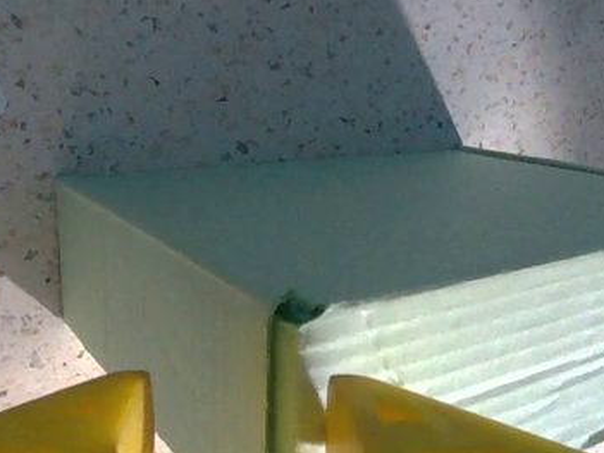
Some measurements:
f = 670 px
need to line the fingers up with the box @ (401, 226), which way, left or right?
right
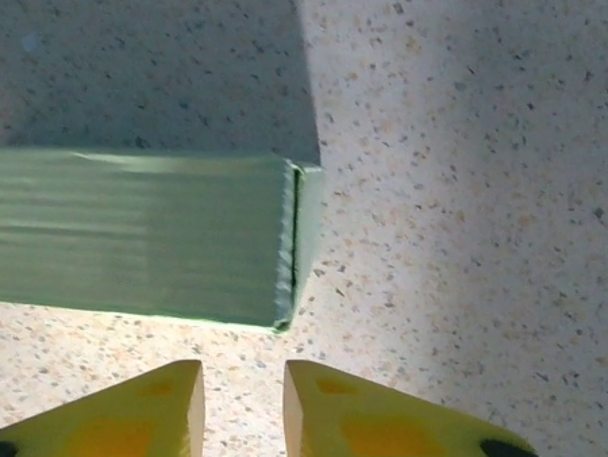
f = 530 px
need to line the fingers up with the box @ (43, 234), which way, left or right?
left
